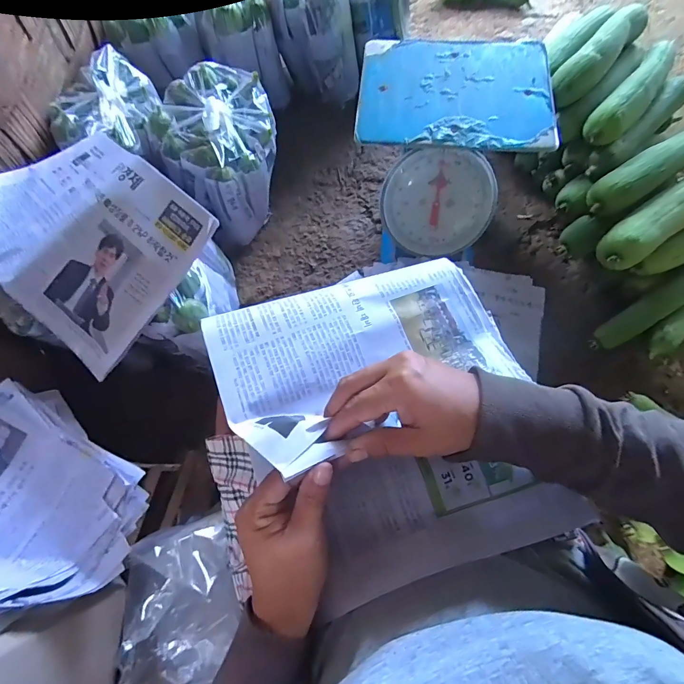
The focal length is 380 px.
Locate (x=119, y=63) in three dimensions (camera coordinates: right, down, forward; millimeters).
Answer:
(-430, -537, 728)

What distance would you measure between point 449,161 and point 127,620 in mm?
899

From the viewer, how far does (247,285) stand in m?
0.820

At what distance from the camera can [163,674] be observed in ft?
1.875

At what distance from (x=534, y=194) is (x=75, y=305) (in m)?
0.895

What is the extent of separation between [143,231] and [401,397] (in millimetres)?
454

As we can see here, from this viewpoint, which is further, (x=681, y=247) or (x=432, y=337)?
(x=681, y=247)

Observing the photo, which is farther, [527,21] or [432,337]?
[527,21]

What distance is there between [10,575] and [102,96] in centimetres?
77.5

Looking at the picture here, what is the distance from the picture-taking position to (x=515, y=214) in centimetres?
86.7

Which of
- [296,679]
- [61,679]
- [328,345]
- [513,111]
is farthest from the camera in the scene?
[513,111]

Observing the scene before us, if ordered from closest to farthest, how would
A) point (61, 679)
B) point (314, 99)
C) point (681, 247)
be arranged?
point (61, 679) < point (681, 247) < point (314, 99)

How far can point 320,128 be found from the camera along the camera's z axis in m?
0.948

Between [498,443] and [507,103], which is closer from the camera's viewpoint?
[498,443]

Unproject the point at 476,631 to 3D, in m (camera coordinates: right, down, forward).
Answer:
(0.082, 0.175, 0.228)

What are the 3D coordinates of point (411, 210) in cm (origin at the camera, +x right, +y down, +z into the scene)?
(13.3, -25.3, 72.3)

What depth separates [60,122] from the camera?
2.239 feet

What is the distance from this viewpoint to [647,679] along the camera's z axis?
0.573ft

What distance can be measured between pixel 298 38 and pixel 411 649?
1.051 meters

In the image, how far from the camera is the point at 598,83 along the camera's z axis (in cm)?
66.7

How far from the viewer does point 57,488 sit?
1.649 feet

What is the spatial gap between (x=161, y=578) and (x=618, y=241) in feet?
2.819

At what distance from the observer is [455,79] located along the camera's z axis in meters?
0.611
